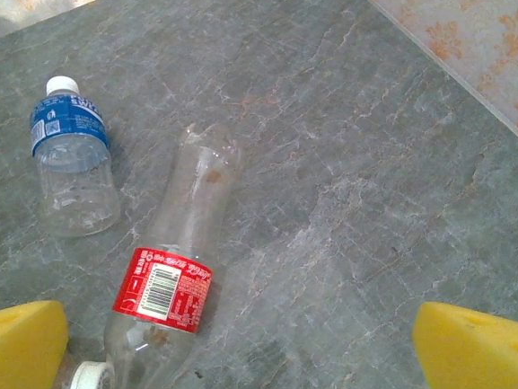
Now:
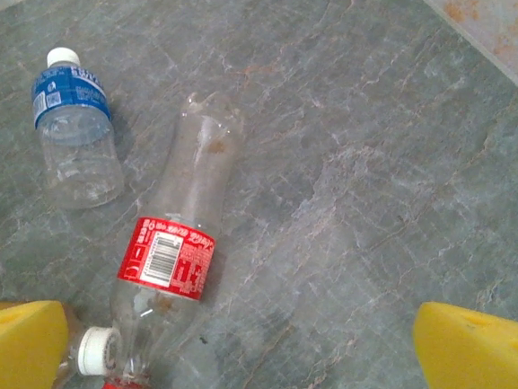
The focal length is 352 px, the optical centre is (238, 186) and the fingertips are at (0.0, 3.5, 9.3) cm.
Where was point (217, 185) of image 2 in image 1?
[214, 215]
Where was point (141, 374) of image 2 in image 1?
out of view
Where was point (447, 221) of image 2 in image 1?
[440, 253]
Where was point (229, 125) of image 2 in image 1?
[226, 155]
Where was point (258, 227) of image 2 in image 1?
[254, 257]
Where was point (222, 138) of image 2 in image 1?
[219, 169]
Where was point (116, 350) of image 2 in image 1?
[109, 387]
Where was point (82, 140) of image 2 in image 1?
[79, 168]
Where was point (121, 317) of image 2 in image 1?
[115, 351]
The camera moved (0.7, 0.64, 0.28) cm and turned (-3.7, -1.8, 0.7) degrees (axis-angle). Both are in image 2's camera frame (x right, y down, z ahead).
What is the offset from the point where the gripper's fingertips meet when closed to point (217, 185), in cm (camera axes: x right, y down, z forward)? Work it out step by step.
Same point in image 1: (214, 215)
Lens distortion: small
With the camera's turn undone = (214, 215) rotated by (3.7, 1.8, -0.7) degrees = (225, 192)
Disparity in x = 225 - 217 = 8 px, too small to triangulate
Estimated depth: about 29.1 cm
Right of the camera = (x - centre x) * depth / focal length = (217 - 238) * 29.1 / 352 = -1.7 cm
Down from the camera = (y - centre y) * depth / focal length = (185 - 186) * 29.1 / 352 = -0.1 cm
From the fingertips = (right, down, depth) - fingertips = (-1.7, -0.1, 29.1) - (0.0, 3.5, 9.3) = (-1.7, -3.6, 19.8) cm
Between the fingers? no
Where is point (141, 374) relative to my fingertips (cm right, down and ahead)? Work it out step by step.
Same point in image 1: out of view, so can't triangulate
Estimated depth: about 23.1 cm
Right of the camera = (x - centre x) * depth / focal length = (141 - 238) * 23.1 / 352 = -6.4 cm
Down from the camera = (y - centre y) * depth / focal length = (374 - 186) * 23.1 / 352 = 12.3 cm
From the fingertips = (right, down, depth) - fingertips = (-6.4, 12.3, 23.1) - (0.0, 3.5, 9.3) = (-6.4, 8.8, 13.8) cm
Between the fingers? no
